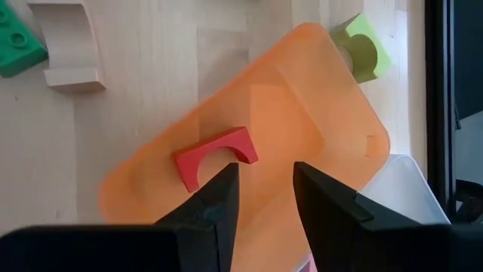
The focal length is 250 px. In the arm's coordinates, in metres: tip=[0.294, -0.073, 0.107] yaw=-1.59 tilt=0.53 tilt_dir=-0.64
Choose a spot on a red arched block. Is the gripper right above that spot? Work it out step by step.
Red arched block: at (234, 139)
Spot straight below the gripper: (212, 164)
Gap right in the image ≈ 0.010 m
Gap up in the image ≈ 0.020 m
Image right, in the arm's axes = (cos(yaw), sin(yaw)) = (cos(-1.59), sin(-1.59)) = (-0.019, -1.000)
Image up, in the arm's axes = (-sin(yaw), cos(yaw)) = (1.000, -0.019)
Move = gap right · image right + gap up · image up = 0.010 · (-0.019, -1.000) + 0.020 · (1.000, -0.019) = (0.020, -0.010) m
New position = tip + move = (0.294, -0.073) + (0.020, -0.010) = (0.314, -0.083) m
Distance to move = √(0.020² + (-0.010)²) = 0.022 m
Lined up (within 0.02 m)? 0.022 ≥ 0.02, so no
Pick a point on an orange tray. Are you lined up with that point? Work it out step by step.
Orange tray: at (294, 98)
Spot straight below the gripper: (212, 164)
Gap right in the image ≈ 0.082 m
Gap up in the image ≈ 0.064 m
Image right, in the arm's axes = (cos(yaw), sin(yaw)) = (cos(-1.59), sin(-1.59)) = (-0.019, -1.000)
Image up, in the arm's axes = (-sin(yaw), cos(yaw)) = (1.000, -0.019)
Move = gap right · image right + gap up · image up = 0.082 · (-0.019, -1.000) + 0.064 · (1.000, -0.019) = (0.062, -0.083) m
New position = tip + move = (0.294, -0.073) + (0.062, -0.083) = (0.356, -0.156) m
Distance to move = √(0.062² + (-0.083)²) = 0.104 m
Lined up (within 0.02 m)? 0.104 ≥ 0.02, so no
